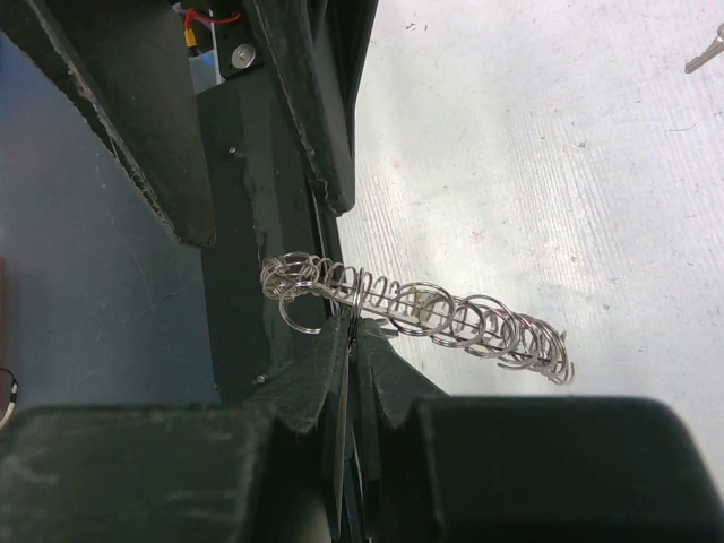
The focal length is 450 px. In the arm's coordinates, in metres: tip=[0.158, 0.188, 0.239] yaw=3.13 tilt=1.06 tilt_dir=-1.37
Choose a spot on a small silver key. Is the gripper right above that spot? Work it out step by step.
Small silver key: pixel (690, 65)
Spot straight below the gripper: (453, 333)
Gap right in the image ≈ 0.188 m
Gap up in the image ≈ 0.205 m
Image right, in the arm's axes = (cos(yaw), sin(yaw)) = (cos(3.13), sin(3.13)) = (-1.000, 0.012)
Image up, in the arm's axes = (-sin(yaw), cos(yaw)) = (-0.012, -1.000)
Move = gap right * image right + gap up * image up = 0.188 * (-1.000, 0.012) + 0.205 * (-0.012, -1.000) = (-0.190, -0.203) m
Target = tip + move = (0.158, 0.188) + (-0.190, -0.203) = (-0.032, -0.015) m
Distance to move = sqrt((-0.190)^2 + (-0.203)^2) = 0.278 m
Lined up (within 0.02 m)? 0.278 >= 0.02, so no
